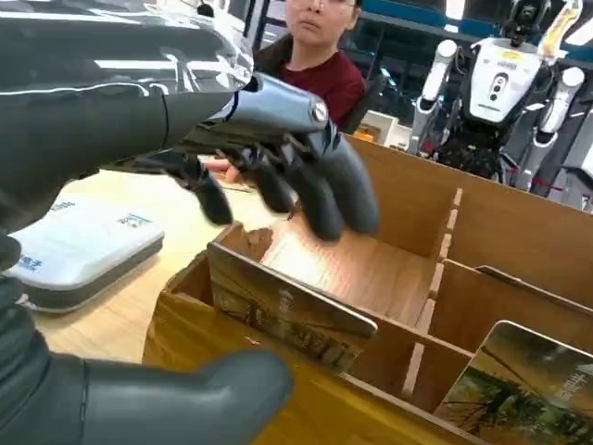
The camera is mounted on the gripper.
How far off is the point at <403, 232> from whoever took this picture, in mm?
About 281 mm.
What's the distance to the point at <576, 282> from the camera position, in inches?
The point at <576, 282> sits about 9.6 in away.
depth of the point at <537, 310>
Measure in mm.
Maybe 195 mm.
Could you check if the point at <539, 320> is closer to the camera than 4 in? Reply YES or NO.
NO.
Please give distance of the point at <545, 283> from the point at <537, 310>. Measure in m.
I get 0.068 m.
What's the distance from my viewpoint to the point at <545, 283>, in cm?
Somewhere near 25.1 cm.
